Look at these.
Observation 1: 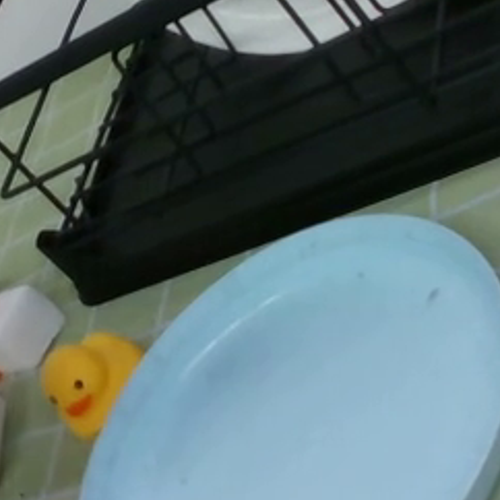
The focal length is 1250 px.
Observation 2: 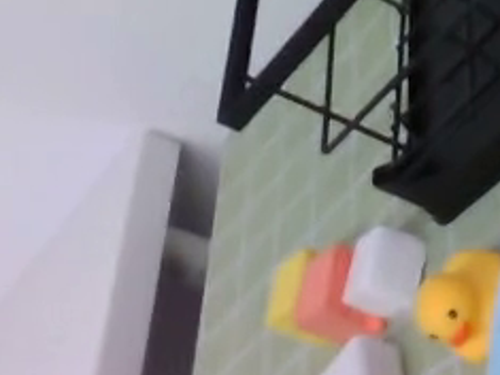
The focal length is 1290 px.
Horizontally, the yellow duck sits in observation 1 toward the left.
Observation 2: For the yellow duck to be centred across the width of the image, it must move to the left.
